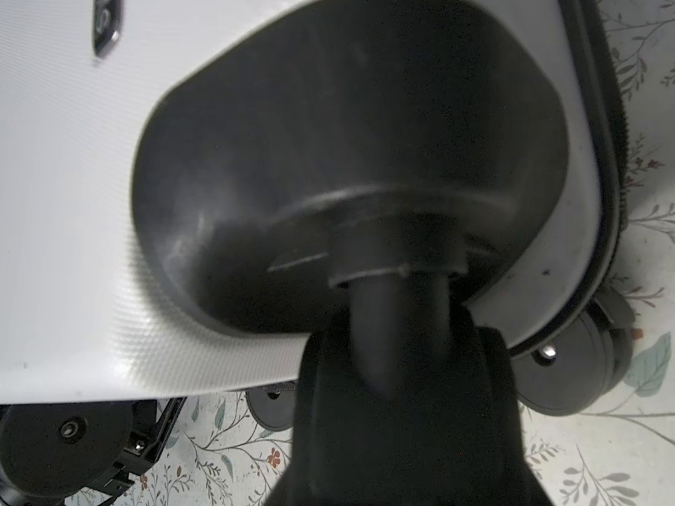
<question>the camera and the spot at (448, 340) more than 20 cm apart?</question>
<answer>no</answer>
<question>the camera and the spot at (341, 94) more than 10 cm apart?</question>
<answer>no</answer>
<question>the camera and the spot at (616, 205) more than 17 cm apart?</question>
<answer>no</answer>
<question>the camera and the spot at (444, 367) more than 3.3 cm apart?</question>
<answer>yes</answer>
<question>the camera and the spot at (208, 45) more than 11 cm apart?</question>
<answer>no</answer>
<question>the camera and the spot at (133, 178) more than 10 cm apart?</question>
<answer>no</answer>
